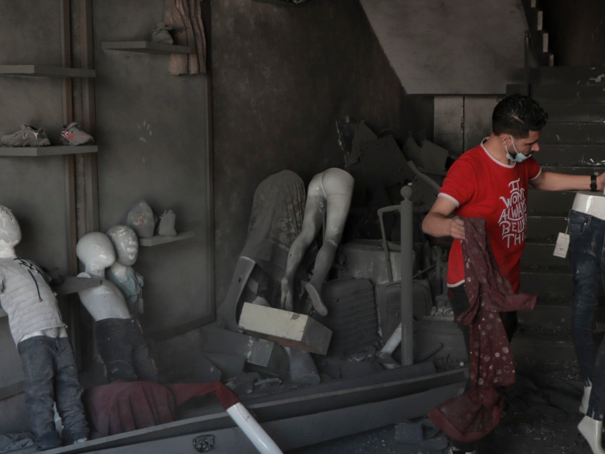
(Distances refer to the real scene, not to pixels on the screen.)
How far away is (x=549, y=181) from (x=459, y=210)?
2.16 feet

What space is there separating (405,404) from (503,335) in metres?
1.12

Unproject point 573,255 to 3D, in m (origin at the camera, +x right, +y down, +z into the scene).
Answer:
(1.33, 0.14, 4.78)

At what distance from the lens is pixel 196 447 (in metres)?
4.32

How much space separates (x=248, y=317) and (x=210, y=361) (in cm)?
48

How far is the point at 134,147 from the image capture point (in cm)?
608

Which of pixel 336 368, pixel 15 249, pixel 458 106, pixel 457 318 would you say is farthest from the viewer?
pixel 458 106

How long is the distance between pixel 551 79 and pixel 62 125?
4.42m

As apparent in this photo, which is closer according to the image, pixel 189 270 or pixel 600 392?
pixel 600 392

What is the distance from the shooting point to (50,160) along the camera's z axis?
214 inches

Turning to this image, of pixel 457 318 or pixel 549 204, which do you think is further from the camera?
pixel 549 204

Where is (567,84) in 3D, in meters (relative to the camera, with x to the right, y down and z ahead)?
(2.20, -1.18, 8.19)

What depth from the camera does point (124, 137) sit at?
6.01 m

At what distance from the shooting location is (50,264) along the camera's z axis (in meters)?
5.44

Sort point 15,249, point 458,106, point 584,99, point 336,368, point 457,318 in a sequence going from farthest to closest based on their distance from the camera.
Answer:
point 458,106 → point 584,99 → point 336,368 → point 15,249 → point 457,318

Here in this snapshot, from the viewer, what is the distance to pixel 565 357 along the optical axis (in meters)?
6.19

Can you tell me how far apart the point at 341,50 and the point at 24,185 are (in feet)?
13.0

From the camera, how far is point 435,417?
4.44 meters

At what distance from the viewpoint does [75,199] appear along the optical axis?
18.4 feet

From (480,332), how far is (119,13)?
9.71 feet

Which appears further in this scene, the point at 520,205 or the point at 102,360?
the point at 102,360

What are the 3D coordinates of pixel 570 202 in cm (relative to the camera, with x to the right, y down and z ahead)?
(202, -19, 737)

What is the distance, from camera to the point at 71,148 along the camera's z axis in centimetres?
531
